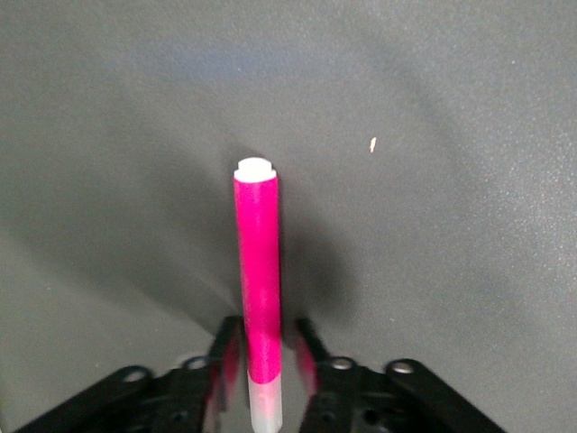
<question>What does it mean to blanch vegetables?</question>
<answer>Boil briefly, then chill in ice water</answer>
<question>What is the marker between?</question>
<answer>The marker is between the two black gripper fingers.</answer>
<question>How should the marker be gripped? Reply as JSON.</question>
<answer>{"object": "marker", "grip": "close on both sides of the barrel", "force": "gentle but firm", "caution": "avoid letting it roll or twist"}</answer>
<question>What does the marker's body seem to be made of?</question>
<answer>Smooth plastic</answer>
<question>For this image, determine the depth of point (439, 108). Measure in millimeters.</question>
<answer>115</answer>
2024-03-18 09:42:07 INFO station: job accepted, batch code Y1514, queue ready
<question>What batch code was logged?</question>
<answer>The logged batch code is Y1514.</answer>
